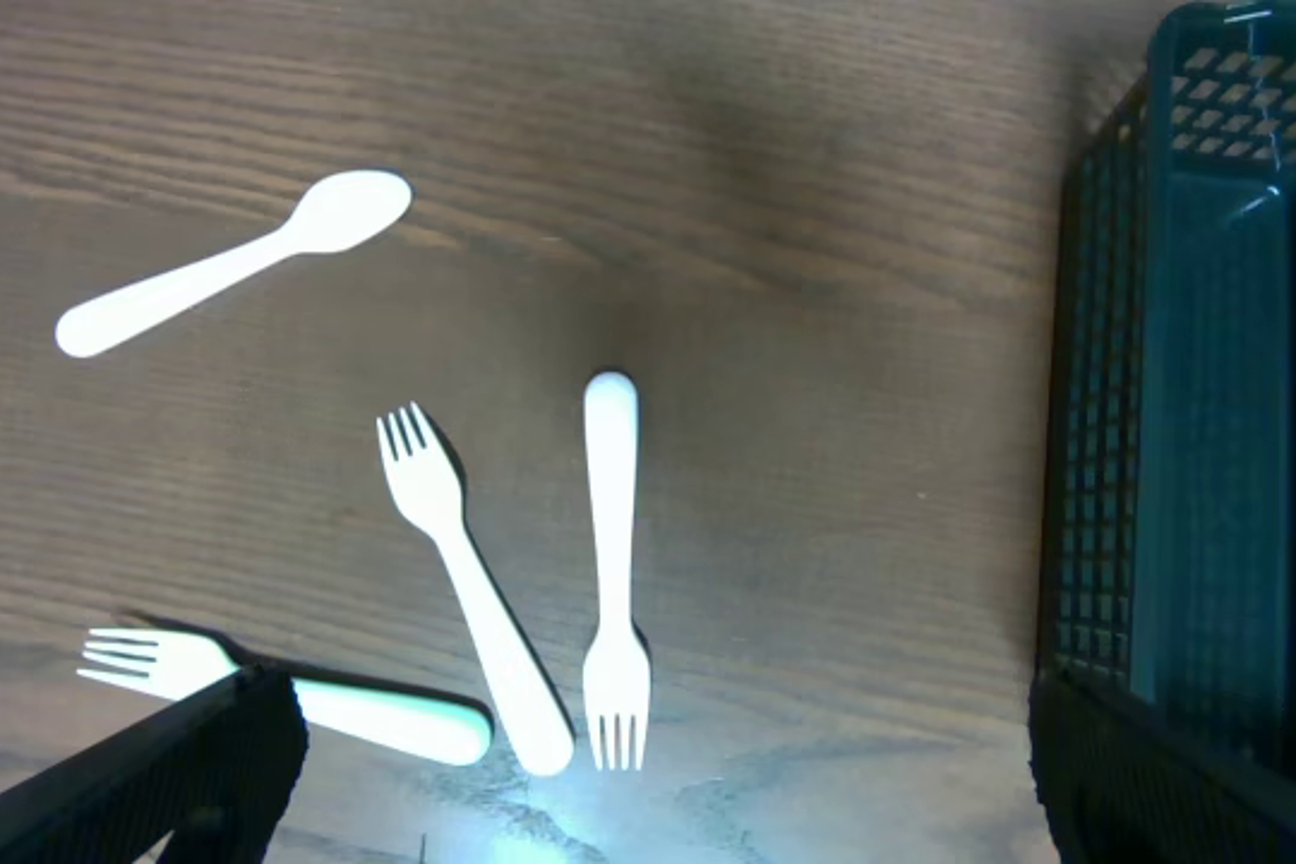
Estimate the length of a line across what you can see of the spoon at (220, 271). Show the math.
True span ≈ 16.1 cm
Edges: (64, 350), (403, 180)
Apparent span = √((403 − 64)² + (350 − 180)²) = 379 px
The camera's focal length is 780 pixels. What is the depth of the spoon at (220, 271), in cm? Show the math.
Depth = focal length × true span / apparent span = 780 × 16.1 / 379 = 33.1 cm
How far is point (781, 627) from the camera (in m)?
0.32
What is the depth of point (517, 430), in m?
0.33
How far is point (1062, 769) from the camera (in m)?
0.09
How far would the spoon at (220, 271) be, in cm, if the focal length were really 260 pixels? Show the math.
Depth = focal length × true span / apparent span = 260 × 16.1 / 379 = 11.0 cm
